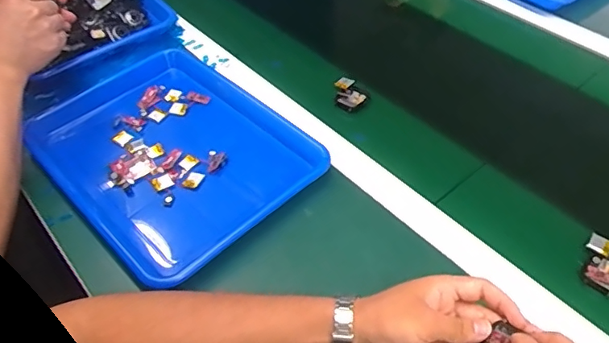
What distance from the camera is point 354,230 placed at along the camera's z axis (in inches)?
21.94

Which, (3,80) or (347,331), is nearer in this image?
(347,331)

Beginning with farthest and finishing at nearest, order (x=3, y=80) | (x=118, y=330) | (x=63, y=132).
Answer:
(x=63, y=132) → (x=3, y=80) → (x=118, y=330)

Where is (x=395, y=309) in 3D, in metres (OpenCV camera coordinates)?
(0.073, 0.111, 0.416)

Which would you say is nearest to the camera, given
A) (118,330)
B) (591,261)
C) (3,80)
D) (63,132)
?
(118,330)

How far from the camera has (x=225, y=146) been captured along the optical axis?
2.066 feet

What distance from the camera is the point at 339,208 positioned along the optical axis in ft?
1.883

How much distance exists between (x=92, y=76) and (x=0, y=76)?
0.561 ft

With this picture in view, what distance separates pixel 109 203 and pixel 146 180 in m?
0.047

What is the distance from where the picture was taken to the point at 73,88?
2.352ft

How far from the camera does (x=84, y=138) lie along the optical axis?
2.177 feet

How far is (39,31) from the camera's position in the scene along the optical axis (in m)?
0.591

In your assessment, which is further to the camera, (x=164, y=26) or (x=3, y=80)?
(x=164, y=26)

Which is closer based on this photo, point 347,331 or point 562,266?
point 347,331

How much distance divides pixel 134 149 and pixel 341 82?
0.281 metres

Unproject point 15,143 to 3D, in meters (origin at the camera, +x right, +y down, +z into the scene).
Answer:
(-0.329, -0.032, 0.588)

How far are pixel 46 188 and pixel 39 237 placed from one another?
0.352 ft

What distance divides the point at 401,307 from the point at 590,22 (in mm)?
665

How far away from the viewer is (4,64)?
0.575 m

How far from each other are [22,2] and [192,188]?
27.9 centimetres

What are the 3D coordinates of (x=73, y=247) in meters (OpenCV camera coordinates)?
(-0.250, 0.082, 0.559)

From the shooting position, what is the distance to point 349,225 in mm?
562

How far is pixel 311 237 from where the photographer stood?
556 millimetres
